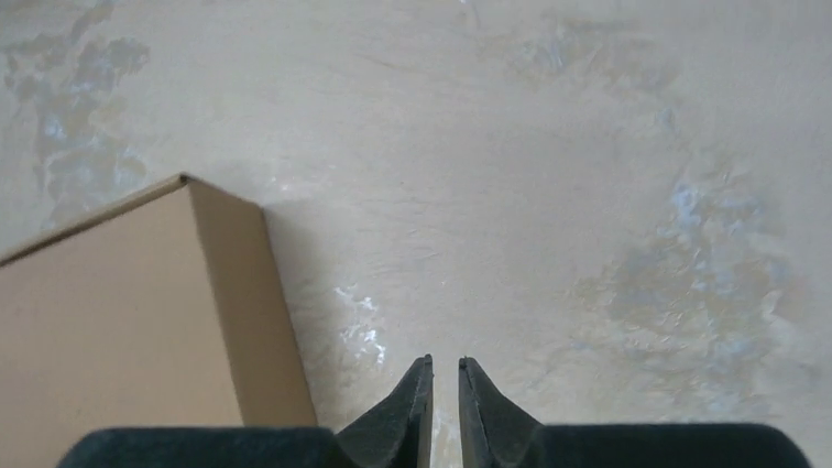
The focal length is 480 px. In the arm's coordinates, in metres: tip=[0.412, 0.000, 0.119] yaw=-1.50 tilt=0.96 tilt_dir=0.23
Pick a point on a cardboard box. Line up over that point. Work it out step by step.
Cardboard box: at (137, 336)
Spot straight below the gripper: (494, 346)
Gap right in the image ≈ -0.160 m
Gap up in the image ≈ 0.005 m
Image right, in the arm's axes = (cos(yaw), sin(yaw)) = (cos(-1.50), sin(-1.50)) = (0.071, -0.997)
Image up, in the arm's axes = (-sin(yaw), cos(yaw)) = (0.997, 0.071)
Move = gap right × image right + gap up × image up = -0.160 × (0.071, -0.997) + 0.005 × (0.997, 0.071) = (-0.006, 0.160) m
Target = tip + move = (0.412, 0.000) + (-0.006, 0.160) = (0.406, 0.160) m
Distance to move = √((-0.006)² + 0.160²) = 0.160 m
Lined up before the move (within 0.02 m)? 0.160 ≥ 0.02, so no
